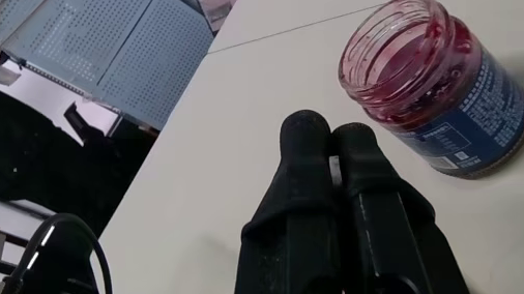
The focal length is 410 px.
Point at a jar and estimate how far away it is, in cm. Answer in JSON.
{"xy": [432, 82], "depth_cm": 15.8}
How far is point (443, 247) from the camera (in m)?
0.06
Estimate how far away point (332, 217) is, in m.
0.07
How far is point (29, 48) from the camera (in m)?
1.30
